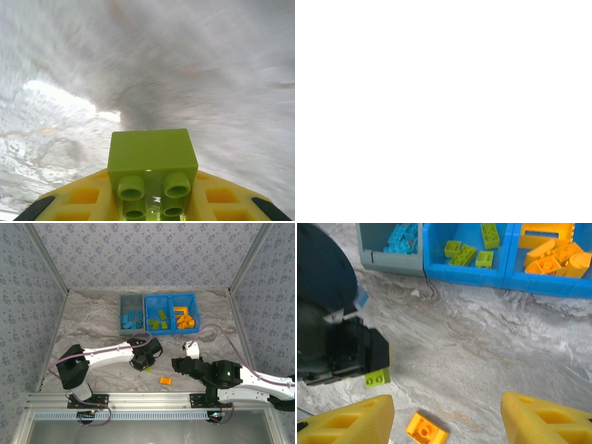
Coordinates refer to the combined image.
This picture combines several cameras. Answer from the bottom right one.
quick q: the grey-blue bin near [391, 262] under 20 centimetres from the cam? no
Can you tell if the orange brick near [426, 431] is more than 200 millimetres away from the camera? yes
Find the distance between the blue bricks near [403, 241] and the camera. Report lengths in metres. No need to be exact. ~0.44 metres
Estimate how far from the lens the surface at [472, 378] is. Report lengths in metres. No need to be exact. ~0.30 metres
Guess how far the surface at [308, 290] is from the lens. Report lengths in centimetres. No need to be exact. ~10 centimetres
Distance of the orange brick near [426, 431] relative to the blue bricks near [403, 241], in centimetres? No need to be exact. ~42 centimetres
